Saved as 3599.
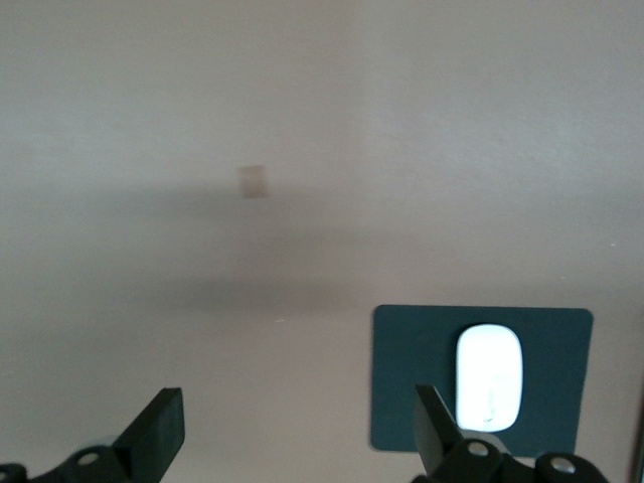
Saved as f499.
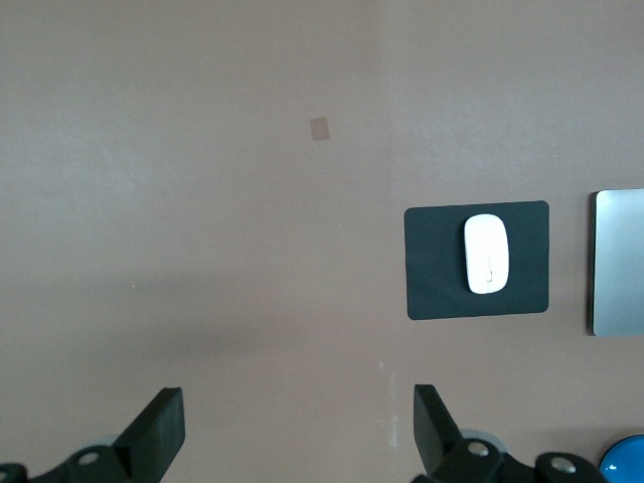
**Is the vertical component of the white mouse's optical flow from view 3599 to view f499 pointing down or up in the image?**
Up

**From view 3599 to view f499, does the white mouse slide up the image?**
Yes

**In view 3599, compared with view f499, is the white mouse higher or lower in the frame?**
Lower

